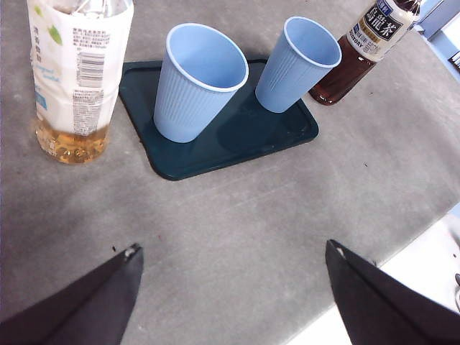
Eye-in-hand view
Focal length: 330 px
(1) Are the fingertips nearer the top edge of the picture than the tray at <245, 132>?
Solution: Nope
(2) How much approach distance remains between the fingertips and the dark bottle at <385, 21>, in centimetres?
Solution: ~35.7 centimetres
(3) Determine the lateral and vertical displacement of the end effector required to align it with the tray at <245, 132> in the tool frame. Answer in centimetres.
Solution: Right: 1.2 centimetres, down: 3.1 centimetres
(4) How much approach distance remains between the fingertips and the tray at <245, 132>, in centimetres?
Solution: ~32.2 centimetres
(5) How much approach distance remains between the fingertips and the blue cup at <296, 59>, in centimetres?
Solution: ~30.7 centimetres
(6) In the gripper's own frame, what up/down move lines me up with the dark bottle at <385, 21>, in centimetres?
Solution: Up: 10.5 centimetres
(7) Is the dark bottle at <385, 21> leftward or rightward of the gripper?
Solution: Right
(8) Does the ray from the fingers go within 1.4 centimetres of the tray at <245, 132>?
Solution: Nope
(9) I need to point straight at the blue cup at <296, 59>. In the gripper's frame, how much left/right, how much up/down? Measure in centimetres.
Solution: Right: 7.1 centimetres, up: 6.1 centimetres
